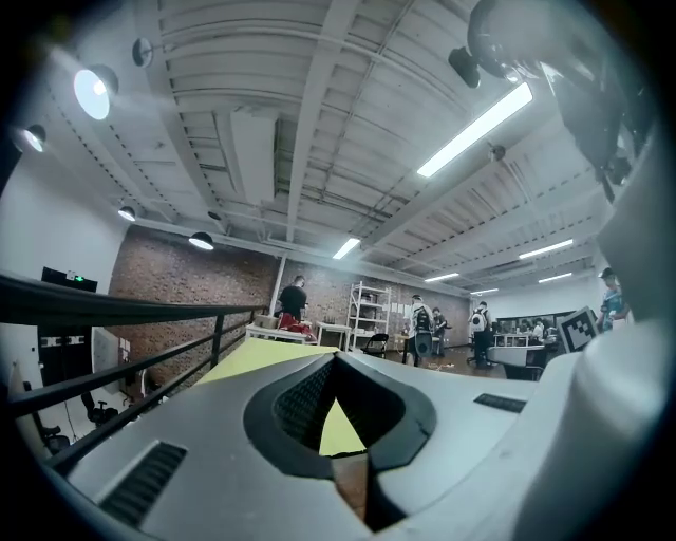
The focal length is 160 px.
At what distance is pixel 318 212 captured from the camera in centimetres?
284.7

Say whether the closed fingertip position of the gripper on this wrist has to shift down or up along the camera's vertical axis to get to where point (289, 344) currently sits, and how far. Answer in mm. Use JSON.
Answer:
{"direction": "down", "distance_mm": 602}

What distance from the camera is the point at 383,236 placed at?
2.91 metres

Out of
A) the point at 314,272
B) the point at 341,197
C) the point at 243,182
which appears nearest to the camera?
the point at 243,182

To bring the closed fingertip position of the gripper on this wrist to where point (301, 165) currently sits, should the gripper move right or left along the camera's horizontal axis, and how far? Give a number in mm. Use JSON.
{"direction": "left", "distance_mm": 441}

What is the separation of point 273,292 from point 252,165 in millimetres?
3335

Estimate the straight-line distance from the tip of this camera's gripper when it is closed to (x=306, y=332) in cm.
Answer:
204.3

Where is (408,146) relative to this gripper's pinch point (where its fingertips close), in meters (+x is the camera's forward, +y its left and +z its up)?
(1.353, -0.788, 1.463)

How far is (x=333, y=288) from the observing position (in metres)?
4.77

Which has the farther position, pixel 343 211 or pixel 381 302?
pixel 381 302

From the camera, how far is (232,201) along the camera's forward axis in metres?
2.61

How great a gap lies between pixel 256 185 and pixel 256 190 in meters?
0.10

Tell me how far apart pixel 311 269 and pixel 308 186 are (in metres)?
2.81

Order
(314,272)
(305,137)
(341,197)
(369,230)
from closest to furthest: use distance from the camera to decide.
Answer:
(305,137), (341,197), (369,230), (314,272)

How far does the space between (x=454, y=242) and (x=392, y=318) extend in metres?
3.08

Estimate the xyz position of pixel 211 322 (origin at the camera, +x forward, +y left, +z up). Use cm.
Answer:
(344.7, 332.7, -139.4)

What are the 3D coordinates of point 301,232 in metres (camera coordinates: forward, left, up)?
(3.484, 0.823, 0.832)

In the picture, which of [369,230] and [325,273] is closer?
[369,230]

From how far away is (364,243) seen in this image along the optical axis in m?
3.52

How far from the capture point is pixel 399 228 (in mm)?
2585

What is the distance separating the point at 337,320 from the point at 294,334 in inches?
110.96

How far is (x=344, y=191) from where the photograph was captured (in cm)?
228.3

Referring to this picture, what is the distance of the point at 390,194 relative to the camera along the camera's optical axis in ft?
7.28

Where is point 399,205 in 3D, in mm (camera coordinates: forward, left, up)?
(2413, -1006, 1056)

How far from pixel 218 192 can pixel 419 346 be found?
460.6 cm

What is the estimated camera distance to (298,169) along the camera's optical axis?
5.662ft
